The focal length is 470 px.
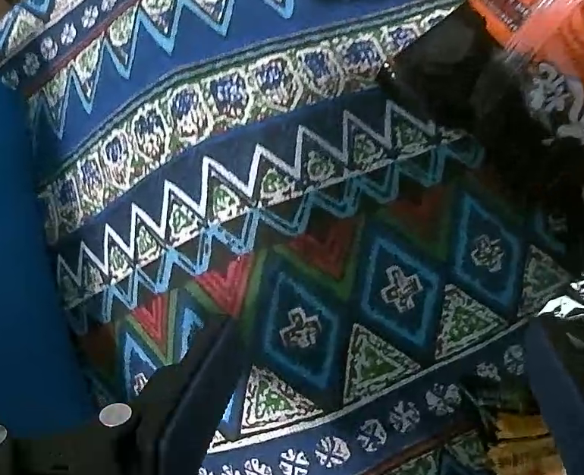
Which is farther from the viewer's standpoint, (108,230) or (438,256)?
(108,230)

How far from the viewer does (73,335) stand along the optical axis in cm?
18.4

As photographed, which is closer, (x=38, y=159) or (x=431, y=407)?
(x=431, y=407)

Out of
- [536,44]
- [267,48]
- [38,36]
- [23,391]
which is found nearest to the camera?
[536,44]

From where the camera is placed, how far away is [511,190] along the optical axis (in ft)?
0.508

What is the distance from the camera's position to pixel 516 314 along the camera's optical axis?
0.149 m

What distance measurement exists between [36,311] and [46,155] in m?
0.072

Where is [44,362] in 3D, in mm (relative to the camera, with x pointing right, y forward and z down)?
(-98, 159, 49)

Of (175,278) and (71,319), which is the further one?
(71,319)

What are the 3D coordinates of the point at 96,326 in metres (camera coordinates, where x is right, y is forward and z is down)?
(-0.082, 0.179, 0.037)

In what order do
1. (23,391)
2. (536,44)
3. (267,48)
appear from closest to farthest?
(536,44), (23,391), (267,48)

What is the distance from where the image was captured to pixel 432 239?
15.5 centimetres

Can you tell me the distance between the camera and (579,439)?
6.9cm

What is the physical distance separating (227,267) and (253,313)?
18mm

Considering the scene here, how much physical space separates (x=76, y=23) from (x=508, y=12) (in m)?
0.189

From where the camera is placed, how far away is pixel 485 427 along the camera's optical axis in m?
0.119

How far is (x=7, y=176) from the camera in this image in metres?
0.174

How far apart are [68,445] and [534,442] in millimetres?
118

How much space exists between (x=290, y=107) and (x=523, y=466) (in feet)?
0.464

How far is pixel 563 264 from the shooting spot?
0.149 meters

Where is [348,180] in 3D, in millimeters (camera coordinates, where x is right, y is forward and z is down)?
(19, 160, -20)

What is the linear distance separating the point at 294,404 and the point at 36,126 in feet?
0.562

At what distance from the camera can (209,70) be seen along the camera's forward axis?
0.548 ft
